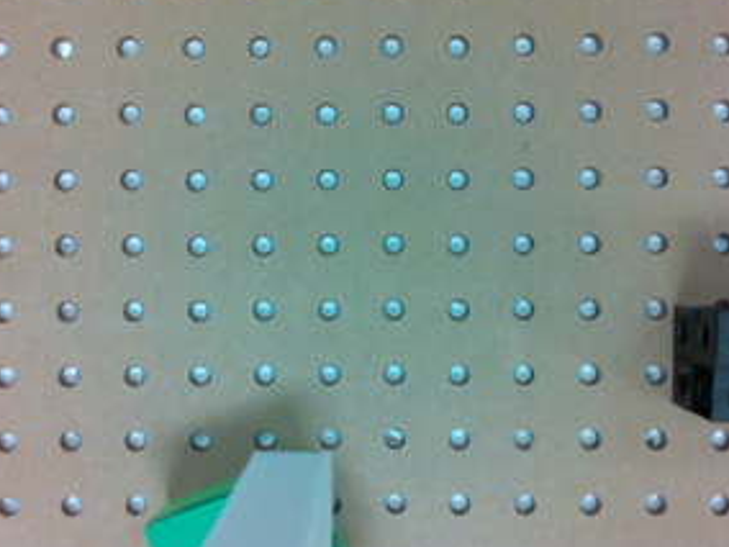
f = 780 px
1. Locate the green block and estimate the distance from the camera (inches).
170,535, 11.0in
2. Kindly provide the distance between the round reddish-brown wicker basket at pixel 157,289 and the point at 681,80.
This photo doesn't show any round reddish-brown wicker basket.
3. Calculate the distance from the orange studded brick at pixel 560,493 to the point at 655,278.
I can't see the orange studded brick here.
